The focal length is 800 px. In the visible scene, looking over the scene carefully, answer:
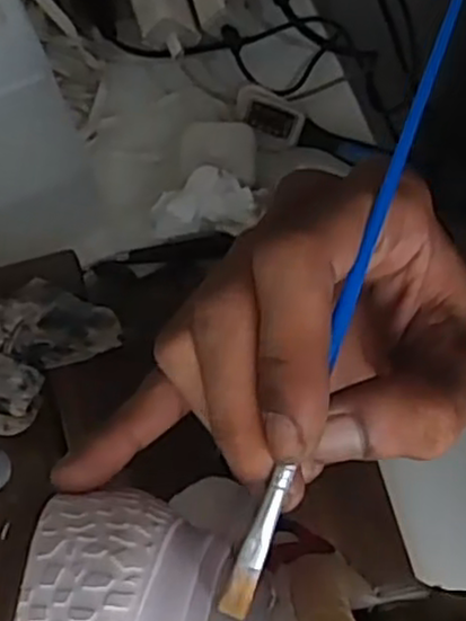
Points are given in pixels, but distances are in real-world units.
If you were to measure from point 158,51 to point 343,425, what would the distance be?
475 mm

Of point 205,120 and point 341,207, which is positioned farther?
point 205,120

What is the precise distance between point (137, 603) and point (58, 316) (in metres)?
0.334

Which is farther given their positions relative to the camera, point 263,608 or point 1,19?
point 1,19

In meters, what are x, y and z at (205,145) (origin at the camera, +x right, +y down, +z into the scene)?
(-0.018, -0.114, 0.580)

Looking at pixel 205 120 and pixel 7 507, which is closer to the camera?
pixel 7 507

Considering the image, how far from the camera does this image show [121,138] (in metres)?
0.607

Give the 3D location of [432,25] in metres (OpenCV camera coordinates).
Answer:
(0.252, -0.355, 1.033)

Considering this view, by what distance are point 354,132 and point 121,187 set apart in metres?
0.175

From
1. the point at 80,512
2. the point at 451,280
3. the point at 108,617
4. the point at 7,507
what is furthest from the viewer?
the point at 7,507

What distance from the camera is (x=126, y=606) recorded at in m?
0.180

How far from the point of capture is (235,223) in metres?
0.565

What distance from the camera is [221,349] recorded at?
196mm

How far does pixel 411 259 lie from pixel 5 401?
33.1 centimetres

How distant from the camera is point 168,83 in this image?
0.620 metres

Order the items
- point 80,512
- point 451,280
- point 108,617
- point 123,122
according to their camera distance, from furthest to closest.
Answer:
1. point 123,122
2. point 451,280
3. point 80,512
4. point 108,617

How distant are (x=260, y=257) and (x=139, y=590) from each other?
0.083 metres

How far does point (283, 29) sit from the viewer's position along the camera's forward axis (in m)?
0.627

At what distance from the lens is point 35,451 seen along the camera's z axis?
49.4 centimetres

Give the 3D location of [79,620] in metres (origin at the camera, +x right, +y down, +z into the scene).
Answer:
(-0.034, 0.069, 0.175)

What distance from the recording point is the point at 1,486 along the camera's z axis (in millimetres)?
486

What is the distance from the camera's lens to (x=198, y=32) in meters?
0.606

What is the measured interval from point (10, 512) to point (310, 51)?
400 millimetres
